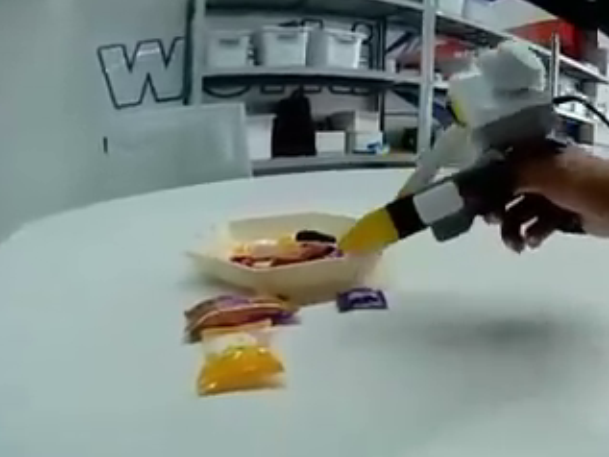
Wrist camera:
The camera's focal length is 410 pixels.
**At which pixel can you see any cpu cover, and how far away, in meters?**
Not in this picture.

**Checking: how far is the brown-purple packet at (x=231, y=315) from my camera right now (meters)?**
~0.30 m.

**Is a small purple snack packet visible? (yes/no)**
Yes.

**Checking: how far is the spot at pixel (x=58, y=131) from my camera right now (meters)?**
~2.19 m.

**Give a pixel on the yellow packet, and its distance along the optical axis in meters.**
(x=237, y=365), 0.23 m

